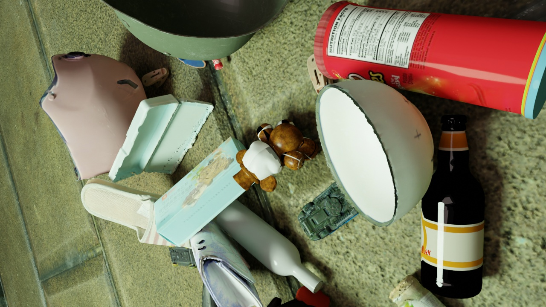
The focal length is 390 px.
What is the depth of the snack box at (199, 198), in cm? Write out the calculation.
Opposite edges: (155, 224), (244, 147)
Actual size across the line of sight ≈ 18.1 cm
Apparent size = √((244 - 155)² + (224 - 147)²) = 118 px
Depth = focal length × actual size / apparent size = 390 × 18.1 / 118 = 59.8 cm
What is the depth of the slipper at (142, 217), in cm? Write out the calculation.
Opposite edges: (84, 186), (192, 247)
Actual size across the line of sight ≈ 22.0 cm
Apparent size = √((192 - 84)² + (247 - 186)²) = 124 px
Depth = focal length × actual size / apparent size = 390 × 22.0 / 124 = 69.2 cm
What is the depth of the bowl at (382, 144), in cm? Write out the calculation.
Opposite edges: (374, 80), (374, 224)
Actual size across the line of sight ≈ 14.8 cm
Apparent size = 224 - 80 = 144 px
Depth = focal length × actual size / apparent size = 390 × 14.8 / 144 = 40.1 cm
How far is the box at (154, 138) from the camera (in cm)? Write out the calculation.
Opposite edges: (111, 179), (213, 105)
Actual size across the line of sight ≈ 22.2 cm
Apparent size = √((213 - 111)² + (179 - 105)²) = 126 px
Depth = focal length × actual size / apparent size = 390 × 22.2 / 126 = 68.7 cm
